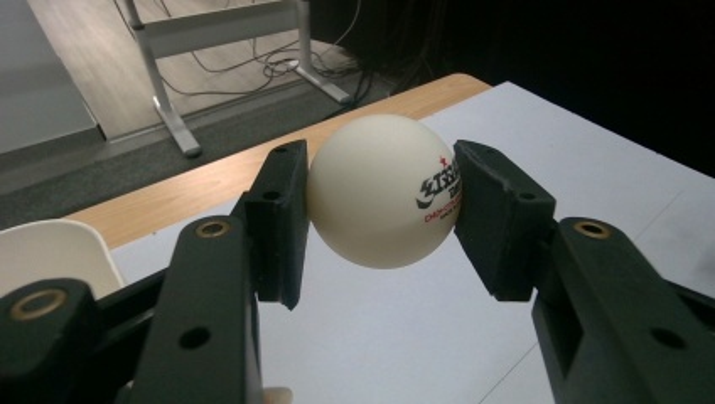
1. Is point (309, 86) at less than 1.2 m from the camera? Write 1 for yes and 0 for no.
0
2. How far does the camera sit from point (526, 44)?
about 1.31 m
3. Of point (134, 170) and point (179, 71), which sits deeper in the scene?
point (179, 71)
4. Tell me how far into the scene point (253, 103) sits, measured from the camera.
about 1.93 m
